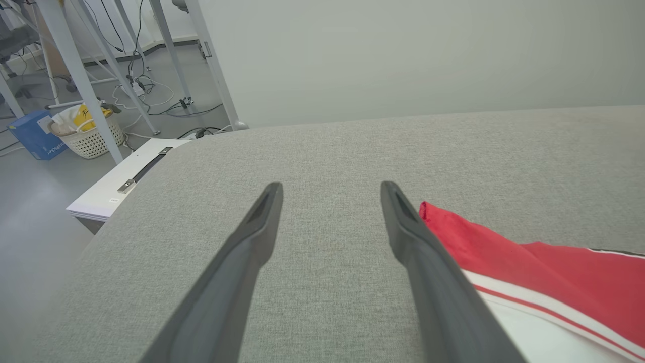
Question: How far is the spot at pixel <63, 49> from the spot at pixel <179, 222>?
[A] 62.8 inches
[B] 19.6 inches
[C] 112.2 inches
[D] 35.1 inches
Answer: D

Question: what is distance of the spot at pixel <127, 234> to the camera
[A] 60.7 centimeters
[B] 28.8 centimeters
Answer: B

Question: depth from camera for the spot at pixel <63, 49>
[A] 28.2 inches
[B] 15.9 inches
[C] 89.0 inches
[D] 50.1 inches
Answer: A

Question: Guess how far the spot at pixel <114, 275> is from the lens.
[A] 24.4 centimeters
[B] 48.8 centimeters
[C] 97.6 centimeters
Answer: A

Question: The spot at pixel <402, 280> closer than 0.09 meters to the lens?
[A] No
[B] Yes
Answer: A

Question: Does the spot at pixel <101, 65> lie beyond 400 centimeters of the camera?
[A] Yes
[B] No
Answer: B

